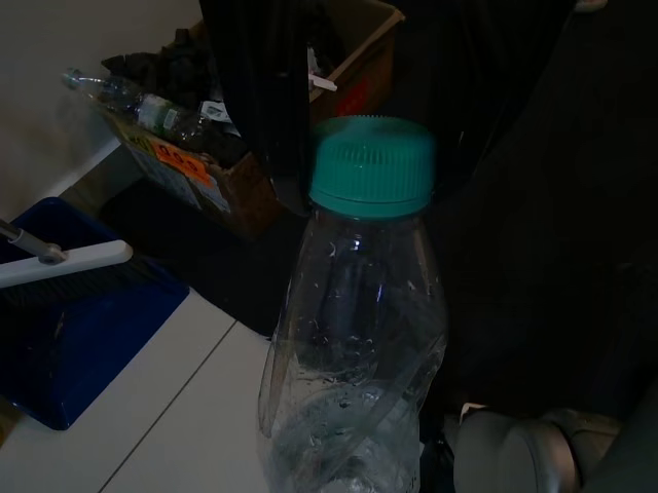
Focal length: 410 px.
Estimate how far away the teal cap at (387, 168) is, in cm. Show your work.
True span: about 2.5 cm
Edge pixels: (315, 165), (434, 170)
Apparent span = sqrt((434 - 315)^2 + (170 - 165)^2) = 119 px
Depth = focal length * true span / apparent span = 410 * 2.5 / 119 = 8.6 cm
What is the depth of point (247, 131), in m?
0.080
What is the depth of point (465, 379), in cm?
59.1
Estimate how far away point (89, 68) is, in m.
0.655
